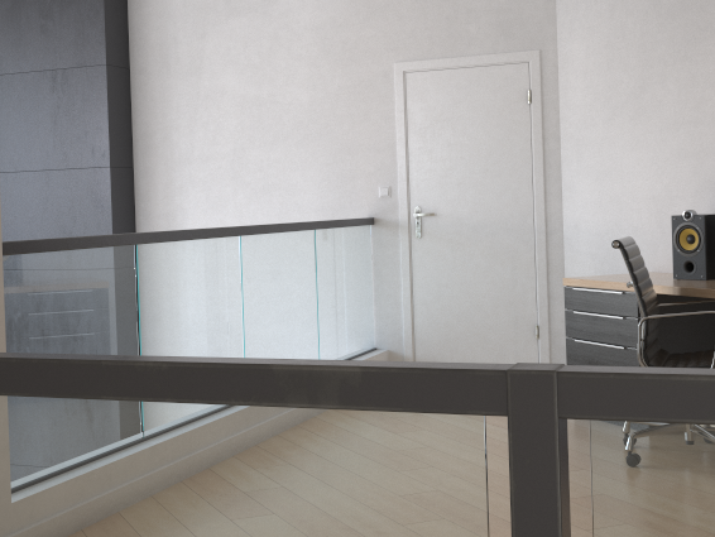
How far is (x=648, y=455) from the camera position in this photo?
1.19m

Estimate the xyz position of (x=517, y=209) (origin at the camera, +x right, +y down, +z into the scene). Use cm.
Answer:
(103, -39, 727)

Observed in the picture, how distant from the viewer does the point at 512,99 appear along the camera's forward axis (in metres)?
7.24

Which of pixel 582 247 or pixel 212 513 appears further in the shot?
pixel 582 247

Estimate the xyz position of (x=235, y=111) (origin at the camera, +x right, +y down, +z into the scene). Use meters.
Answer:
(-0.87, -1.12, 7.93)

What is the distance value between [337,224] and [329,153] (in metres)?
0.89

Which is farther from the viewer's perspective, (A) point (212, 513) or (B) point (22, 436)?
(B) point (22, 436)

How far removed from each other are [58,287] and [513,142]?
3790 mm

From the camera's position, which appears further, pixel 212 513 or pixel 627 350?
pixel 627 350

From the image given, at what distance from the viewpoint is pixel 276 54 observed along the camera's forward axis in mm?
7790

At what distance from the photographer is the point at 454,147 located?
7391 mm

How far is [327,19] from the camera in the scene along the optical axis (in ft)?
25.1

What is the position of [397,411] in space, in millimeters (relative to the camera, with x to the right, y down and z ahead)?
(44, 159, 1260)

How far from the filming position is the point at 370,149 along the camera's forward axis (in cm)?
759

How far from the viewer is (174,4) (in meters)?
8.04

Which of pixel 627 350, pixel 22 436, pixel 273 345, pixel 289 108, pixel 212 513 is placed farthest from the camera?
pixel 289 108

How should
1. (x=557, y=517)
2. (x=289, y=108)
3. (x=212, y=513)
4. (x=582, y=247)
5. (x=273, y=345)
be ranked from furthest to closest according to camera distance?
(x=289, y=108)
(x=582, y=247)
(x=273, y=345)
(x=212, y=513)
(x=557, y=517)

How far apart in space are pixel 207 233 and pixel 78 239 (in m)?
1.08

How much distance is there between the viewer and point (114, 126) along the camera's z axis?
8003 mm

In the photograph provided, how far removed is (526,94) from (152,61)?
2.78m

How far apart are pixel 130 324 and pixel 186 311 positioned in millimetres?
488

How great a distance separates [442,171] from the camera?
7.43 meters

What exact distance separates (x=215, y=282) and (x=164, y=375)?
4.14m
